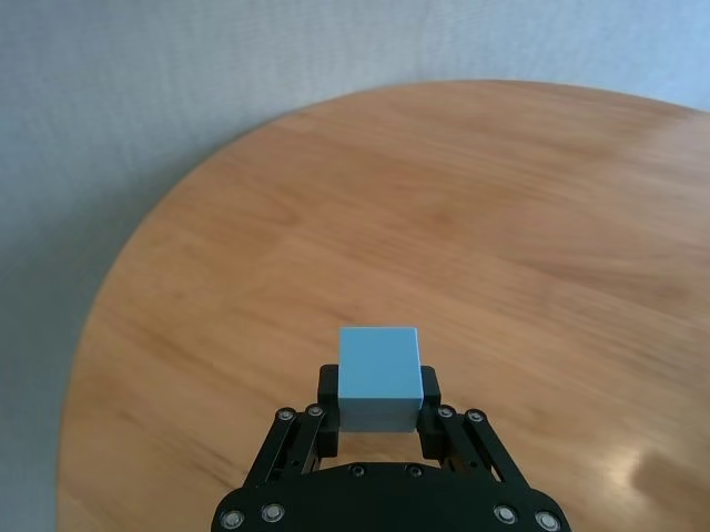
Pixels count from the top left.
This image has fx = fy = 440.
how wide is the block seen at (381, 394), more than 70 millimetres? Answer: no
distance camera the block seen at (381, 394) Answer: 14.4 centimetres
